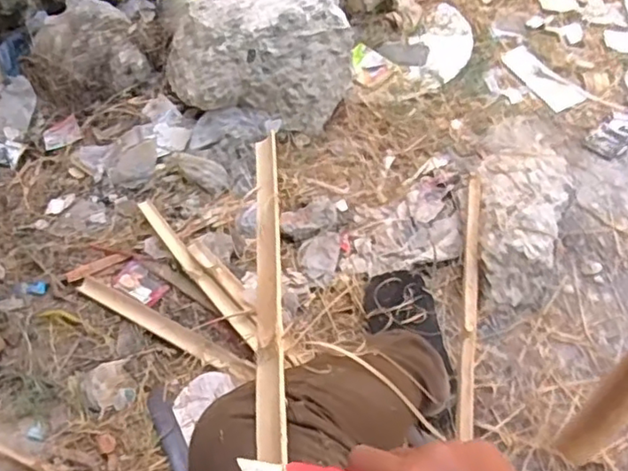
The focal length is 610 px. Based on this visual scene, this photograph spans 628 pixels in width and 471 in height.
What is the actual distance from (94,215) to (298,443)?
29.47 inches

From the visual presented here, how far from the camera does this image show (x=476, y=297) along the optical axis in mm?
905

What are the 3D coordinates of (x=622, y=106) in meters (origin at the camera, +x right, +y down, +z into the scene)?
(0.570, -0.239, 1.203)

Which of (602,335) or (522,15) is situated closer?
(602,335)

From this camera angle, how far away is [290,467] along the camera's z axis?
41.1 cm

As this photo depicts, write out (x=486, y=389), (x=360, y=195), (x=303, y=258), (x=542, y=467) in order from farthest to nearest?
(x=360, y=195) > (x=303, y=258) > (x=486, y=389) > (x=542, y=467)

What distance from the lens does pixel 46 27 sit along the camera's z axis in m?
1.167

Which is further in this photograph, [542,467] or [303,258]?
[303,258]

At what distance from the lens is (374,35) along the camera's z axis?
131.3 centimetres

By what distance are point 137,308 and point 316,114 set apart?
49.1cm

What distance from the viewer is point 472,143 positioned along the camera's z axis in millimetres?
1156

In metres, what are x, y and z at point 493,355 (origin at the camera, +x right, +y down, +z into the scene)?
(0.255, 0.172, 0.899)

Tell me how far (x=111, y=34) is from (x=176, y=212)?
389 mm

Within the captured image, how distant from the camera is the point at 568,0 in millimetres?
1363

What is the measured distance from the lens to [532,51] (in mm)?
1286

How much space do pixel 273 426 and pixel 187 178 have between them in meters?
0.737

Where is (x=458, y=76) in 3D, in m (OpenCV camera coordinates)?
(0.282, -0.313, 1.249)

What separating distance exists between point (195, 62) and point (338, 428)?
2.685 feet

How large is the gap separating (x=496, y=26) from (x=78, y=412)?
110.1 centimetres

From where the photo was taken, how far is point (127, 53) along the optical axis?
1157mm

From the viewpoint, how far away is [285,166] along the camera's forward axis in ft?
3.634

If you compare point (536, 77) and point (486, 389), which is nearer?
point (486, 389)

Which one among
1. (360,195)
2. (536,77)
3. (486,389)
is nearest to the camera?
(486,389)
